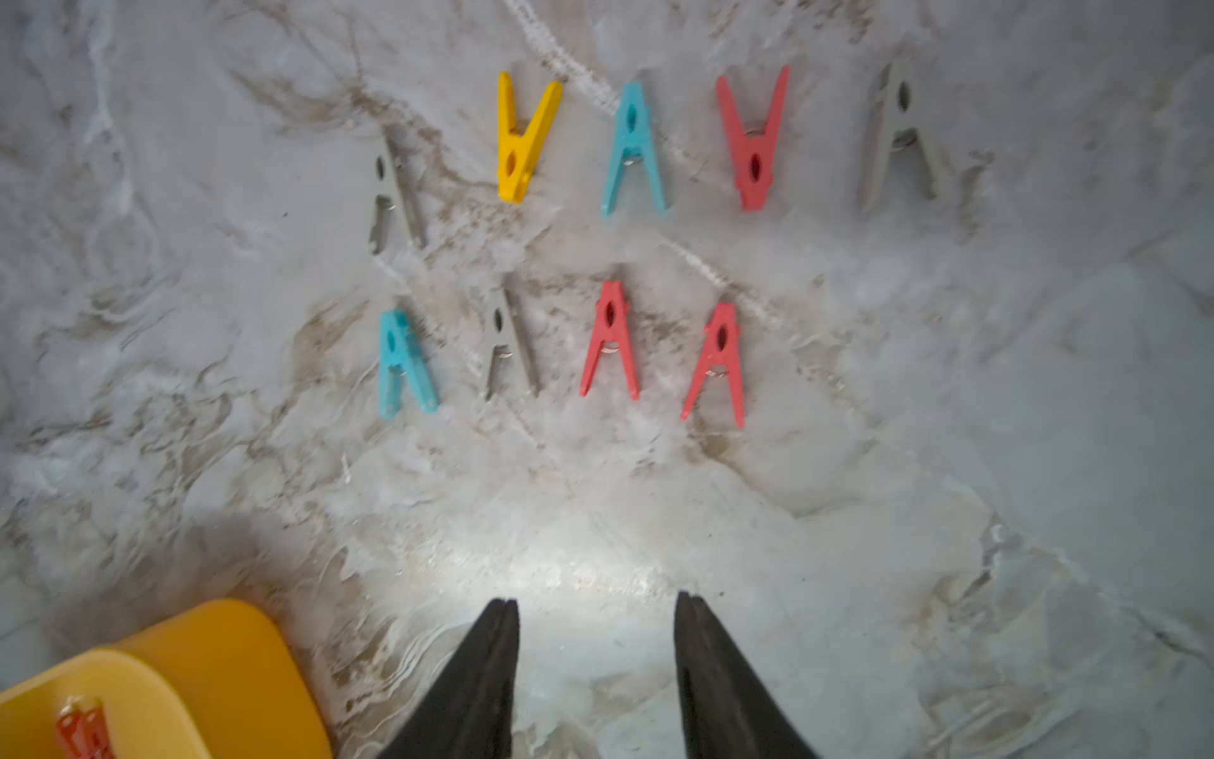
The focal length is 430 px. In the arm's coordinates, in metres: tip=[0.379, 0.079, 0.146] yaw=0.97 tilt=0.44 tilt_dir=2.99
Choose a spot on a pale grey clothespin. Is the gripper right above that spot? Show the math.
Pale grey clothespin: at (394, 198)
Going straight down, the gripper lands at: (651, 463)
Offset right in the image ≈ -0.134 m
Offset up in the image ≈ 0.128 m
Image right, in the arm's axes = (cos(yaw), sin(yaw)) = (cos(0.97), sin(0.97)) = (0.565, 0.825)
Image up, in the arm's axes = (-sin(yaw), cos(yaw)) = (-0.825, 0.565)
Move = offset right * image right + offset up * image up = -0.134 * (0.565, 0.825) + 0.128 * (-0.825, 0.565) = (-0.181, -0.038) m
New position = tip + move = (0.379, 0.079) + (-0.181, -0.038) = (0.198, 0.041) m
Length of the move = sqrt((-0.181)^2 + (-0.038)^2) = 0.185 m
Lined up (within 0.02 m)? 0.185 >= 0.02, so no
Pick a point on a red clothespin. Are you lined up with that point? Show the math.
Red clothespin: at (752, 151)
Going straight down, the gripper lands at: (651, 463)
Offset right in the image ≈ 0.043 m
Offset up in the image ≈ 0.136 m
Image right, in the arm's axes = (cos(yaw), sin(yaw)) = (cos(0.97), sin(0.97)) = (0.565, 0.825)
Image up, in the arm's axes = (-sin(yaw), cos(yaw)) = (-0.825, 0.565)
Move = offset right * image right + offset up * image up = 0.043 * (0.565, 0.825) + 0.136 * (-0.825, 0.565) = (-0.088, 0.112) m
New position = tip + move = (0.379, 0.079) + (-0.088, 0.112) = (0.291, 0.191) m
Length of the move = sqrt((-0.088)^2 + 0.112^2) = 0.142 m
Lined up (within 0.02 m)? 0.142 >= 0.02, so no
